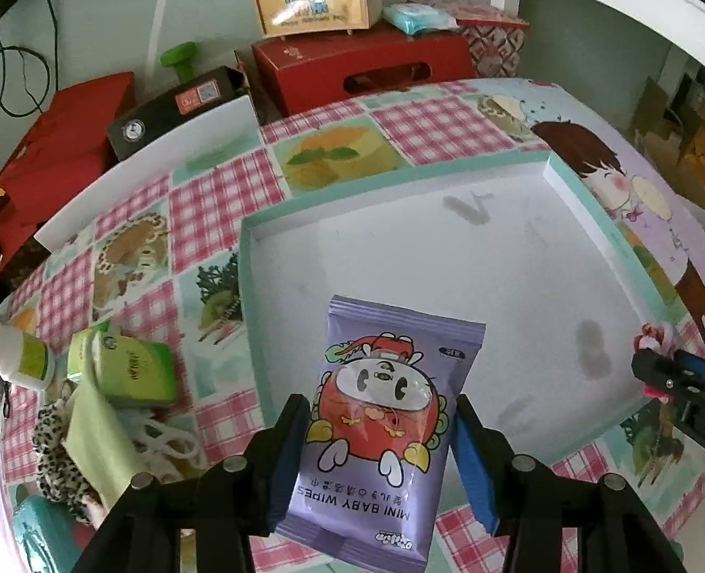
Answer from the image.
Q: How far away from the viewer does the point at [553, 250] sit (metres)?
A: I'd say 0.230m.
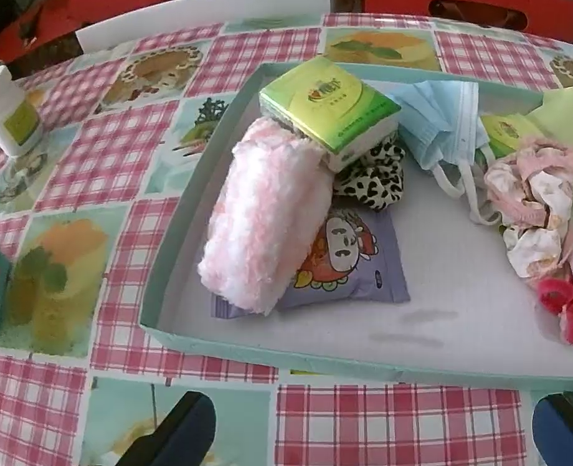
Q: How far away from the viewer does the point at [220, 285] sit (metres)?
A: I'd say 0.173m.
